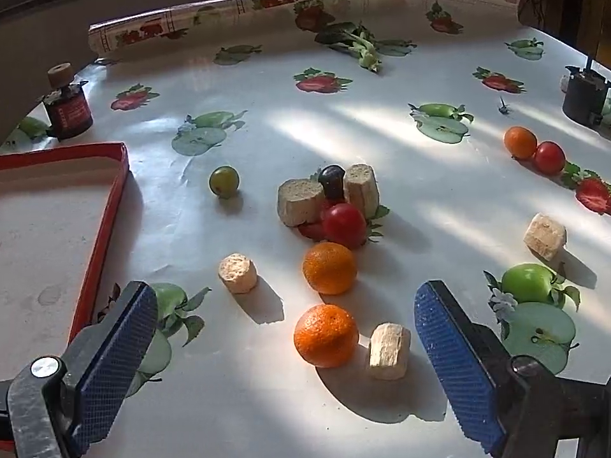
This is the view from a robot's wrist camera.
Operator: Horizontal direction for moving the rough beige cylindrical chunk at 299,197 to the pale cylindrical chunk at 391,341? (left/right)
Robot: Right.
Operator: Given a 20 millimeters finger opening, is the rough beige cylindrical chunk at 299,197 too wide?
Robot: Yes.
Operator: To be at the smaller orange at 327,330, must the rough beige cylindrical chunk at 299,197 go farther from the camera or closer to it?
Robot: Closer.
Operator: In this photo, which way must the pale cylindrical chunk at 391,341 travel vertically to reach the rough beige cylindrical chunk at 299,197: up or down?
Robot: Up.
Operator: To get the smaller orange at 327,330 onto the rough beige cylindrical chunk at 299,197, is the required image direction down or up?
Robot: Up.
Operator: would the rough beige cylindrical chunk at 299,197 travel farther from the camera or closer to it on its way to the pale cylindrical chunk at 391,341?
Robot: Closer.
